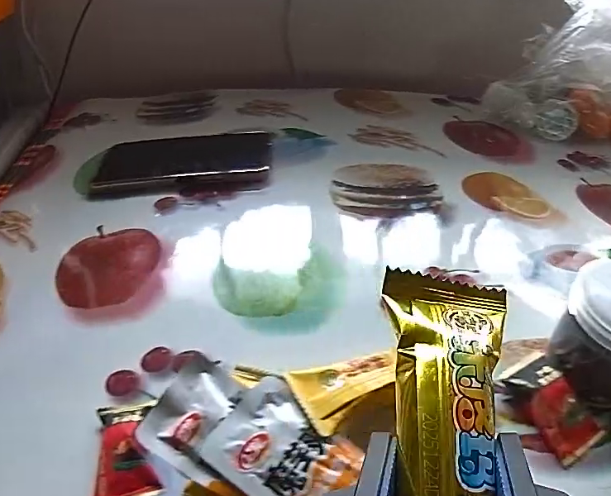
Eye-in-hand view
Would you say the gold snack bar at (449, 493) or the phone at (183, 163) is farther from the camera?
It would be the phone.
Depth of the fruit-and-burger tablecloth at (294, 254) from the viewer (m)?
0.353 m from the camera.
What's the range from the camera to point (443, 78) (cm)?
Maybe 60.8 cm.
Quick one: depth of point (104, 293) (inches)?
Close to 12.9 in.
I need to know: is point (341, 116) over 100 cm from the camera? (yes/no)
no
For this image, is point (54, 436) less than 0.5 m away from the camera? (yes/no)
yes
